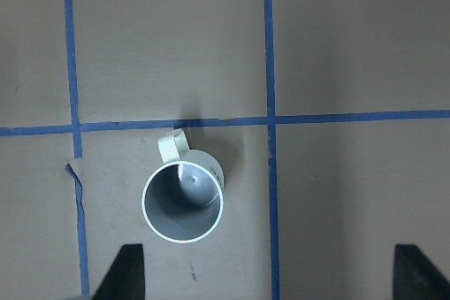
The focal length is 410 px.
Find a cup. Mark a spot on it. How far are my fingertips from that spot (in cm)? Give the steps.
Where the fingertips would meet: at (265, 254), depth: about 16.0 cm
Cup: at (183, 194), depth: about 50.6 cm
Ahead = object depth - fingertip depth = 50.6 - 16.0 = 34.6 cm
Right of the fingertips: about -7.5 cm
Down from the fingertips: about 5.0 cm
Straight-line distance = sqrt(ahead^2 + right^2 + down^2) = sqrt(34.6^2 + (-7.5)^2 + 5.0^2) = 35.8 cm
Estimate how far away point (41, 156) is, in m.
0.504
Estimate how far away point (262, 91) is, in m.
0.497
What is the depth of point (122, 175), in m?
0.506
